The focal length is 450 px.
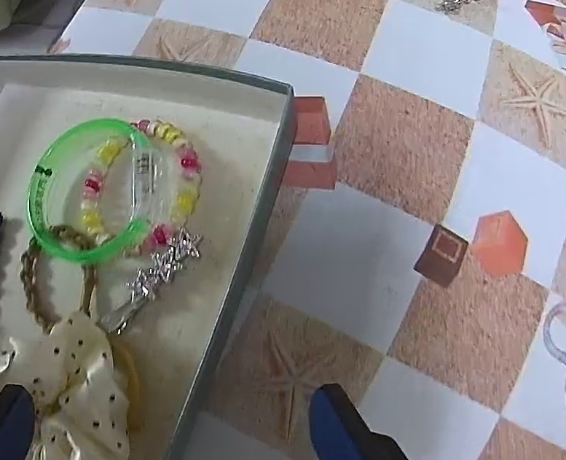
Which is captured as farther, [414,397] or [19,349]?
[414,397]

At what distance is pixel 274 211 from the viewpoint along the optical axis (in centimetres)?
21.9

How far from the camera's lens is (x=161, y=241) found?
0.683ft

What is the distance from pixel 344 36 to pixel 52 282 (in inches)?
8.31

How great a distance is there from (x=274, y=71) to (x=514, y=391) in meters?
0.203

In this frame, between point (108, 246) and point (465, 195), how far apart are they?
0.566 ft

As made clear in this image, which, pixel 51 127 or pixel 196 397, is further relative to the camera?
pixel 51 127

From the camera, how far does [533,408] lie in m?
0.182

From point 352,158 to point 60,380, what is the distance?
6.61 inches

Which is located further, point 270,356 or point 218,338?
point 270,356

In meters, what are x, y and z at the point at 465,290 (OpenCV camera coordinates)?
(0.088, 0.026, 0.200)

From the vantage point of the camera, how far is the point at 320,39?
240mm

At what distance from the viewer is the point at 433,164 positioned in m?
0.216

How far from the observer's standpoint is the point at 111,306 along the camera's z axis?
20.7cm

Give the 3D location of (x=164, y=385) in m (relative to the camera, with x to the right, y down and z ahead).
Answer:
(-0.054, 0.073, 0.196)

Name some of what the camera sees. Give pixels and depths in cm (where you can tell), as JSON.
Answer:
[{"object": "shallow grey box", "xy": [254, 244], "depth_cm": 19.3}, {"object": "checkered tablecloth", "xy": [508, 187], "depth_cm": 20.9}, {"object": "green bangle", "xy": [39, 216]}, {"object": "cream dotted scrunchie", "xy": [81, 405], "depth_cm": 15.0}]

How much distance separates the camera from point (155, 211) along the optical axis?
0.209m

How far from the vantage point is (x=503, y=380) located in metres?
0.187
